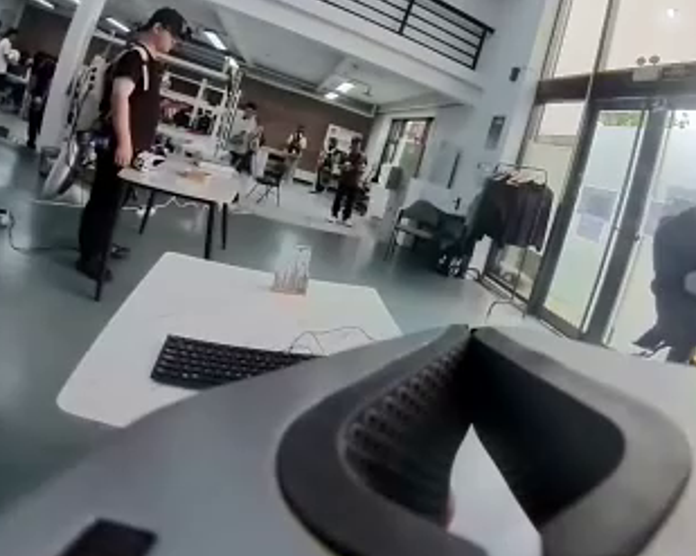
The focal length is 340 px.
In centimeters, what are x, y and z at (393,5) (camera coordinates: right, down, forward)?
(36.2, -347.9, 347.9)

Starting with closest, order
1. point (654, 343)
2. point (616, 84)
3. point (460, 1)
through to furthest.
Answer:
point (654, 343), point (616, 84), point (460, 1)

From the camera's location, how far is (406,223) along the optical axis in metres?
4.485

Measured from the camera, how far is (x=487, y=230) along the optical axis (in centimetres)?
347.4

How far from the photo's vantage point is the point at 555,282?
3038 mm

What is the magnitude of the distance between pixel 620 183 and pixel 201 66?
16.082ft

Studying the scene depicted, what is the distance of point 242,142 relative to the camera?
518.6 cm

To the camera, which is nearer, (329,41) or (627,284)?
(627,284)

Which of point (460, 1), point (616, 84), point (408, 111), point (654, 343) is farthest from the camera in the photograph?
point (408, 111)

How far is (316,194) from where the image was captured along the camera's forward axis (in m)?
5.979

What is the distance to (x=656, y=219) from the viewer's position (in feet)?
6.511

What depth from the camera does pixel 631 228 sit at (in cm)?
219.3

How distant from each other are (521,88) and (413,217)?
2.170 meters

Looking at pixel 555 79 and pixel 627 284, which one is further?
pixel 555 79

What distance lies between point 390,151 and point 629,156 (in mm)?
3944

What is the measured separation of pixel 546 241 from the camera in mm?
3080

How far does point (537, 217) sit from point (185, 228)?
3471mm

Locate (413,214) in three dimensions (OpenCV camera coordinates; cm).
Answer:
(80.8, -78.4, 427.4)

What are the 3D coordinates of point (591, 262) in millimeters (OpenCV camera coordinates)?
(2168, -11, 2618)

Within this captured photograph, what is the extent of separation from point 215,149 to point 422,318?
126.91 inches

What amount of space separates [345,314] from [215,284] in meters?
0.370

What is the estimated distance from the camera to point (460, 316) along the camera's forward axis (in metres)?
3.041

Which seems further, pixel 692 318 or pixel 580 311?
pixel 580 311
